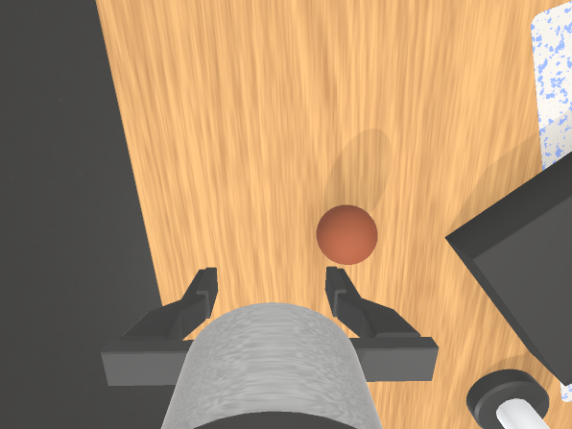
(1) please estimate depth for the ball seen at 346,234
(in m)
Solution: 0.256 metres
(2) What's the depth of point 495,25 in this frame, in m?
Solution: 0.252 metres
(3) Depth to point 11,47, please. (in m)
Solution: 1.042 metres
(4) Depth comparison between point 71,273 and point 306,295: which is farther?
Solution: Point 71,273
